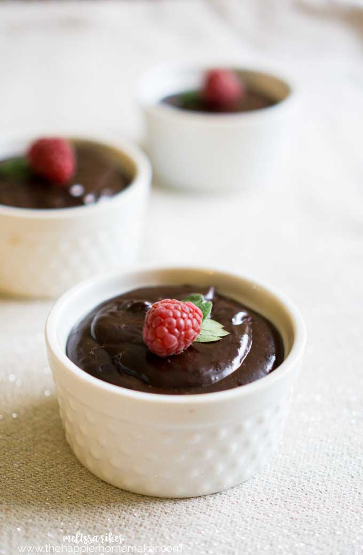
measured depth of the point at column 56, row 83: 72 cm
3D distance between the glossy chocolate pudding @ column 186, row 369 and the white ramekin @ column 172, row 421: 2 cm
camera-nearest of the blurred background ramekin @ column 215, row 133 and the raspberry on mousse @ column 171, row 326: the raspberry on mousse
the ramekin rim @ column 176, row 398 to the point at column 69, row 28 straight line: 52 cm
